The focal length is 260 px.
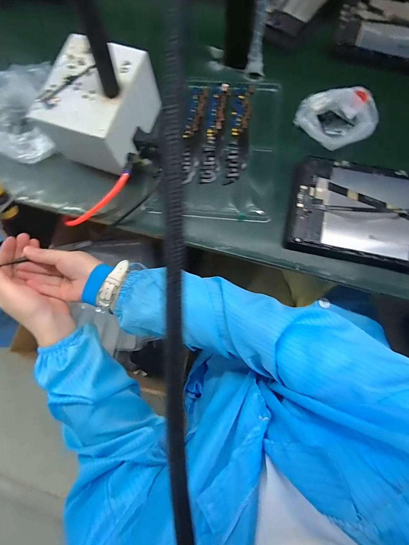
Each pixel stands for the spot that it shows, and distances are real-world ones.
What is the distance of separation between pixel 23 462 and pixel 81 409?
1.284 m

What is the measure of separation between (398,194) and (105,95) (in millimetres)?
480

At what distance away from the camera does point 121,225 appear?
45.6 centimetres

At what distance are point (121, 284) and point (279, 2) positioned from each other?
2.130ft

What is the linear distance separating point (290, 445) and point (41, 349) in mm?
296

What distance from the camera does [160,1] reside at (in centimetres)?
54.7

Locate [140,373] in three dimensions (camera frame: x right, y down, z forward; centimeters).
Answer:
(-16.4, 26.0, 67.4)

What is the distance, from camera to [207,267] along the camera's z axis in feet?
2.287

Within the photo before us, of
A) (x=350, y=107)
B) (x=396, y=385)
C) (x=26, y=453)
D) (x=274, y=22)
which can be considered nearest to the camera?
(x=396, y=385)

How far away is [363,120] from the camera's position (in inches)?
17.14

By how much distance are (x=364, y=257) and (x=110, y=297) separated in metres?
0.371

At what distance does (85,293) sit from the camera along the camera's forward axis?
326mm

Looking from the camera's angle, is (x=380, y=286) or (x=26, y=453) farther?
(x=26, y=453)

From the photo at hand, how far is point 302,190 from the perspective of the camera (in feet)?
1.368

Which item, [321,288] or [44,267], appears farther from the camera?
[321,288]

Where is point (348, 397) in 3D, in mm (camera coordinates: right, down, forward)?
(118, 103, 216)

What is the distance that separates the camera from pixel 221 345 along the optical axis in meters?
0.325

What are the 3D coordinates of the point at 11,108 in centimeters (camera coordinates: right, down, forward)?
(-36.3, -31.0, 49.5)

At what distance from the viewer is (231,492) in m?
0.214

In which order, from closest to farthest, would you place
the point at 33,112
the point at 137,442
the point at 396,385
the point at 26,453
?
1. the point at 396,385
2. the point at 137,442
3. the point at 33,112
4. the point at 26,453

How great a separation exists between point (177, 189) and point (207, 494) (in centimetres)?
40.9

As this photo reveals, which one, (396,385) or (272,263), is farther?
(272,263)

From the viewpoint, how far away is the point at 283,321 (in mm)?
279
